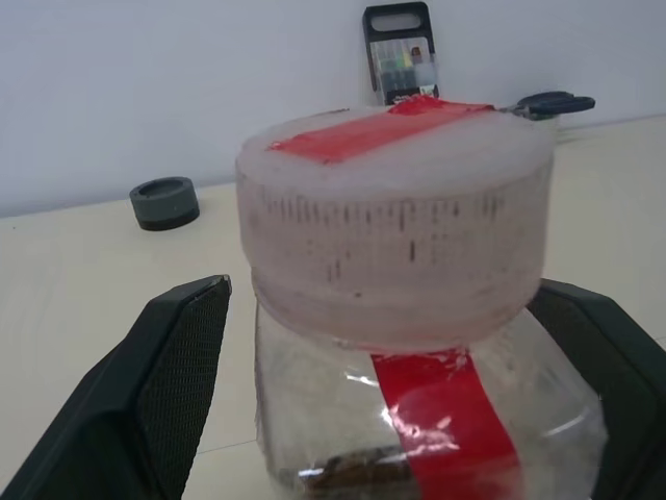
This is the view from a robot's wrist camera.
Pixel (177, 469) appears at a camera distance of 6.7 centimetres.
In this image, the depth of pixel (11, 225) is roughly 47.8 centimetres.
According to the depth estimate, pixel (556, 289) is 7.8 centimetres from the camera.
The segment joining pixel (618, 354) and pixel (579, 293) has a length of 1.6 centimetres.
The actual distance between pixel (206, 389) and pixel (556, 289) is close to 7.1 centimetres.
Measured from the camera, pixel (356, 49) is 50.9 centimetres away.
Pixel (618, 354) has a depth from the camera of 6.3 centimetres.
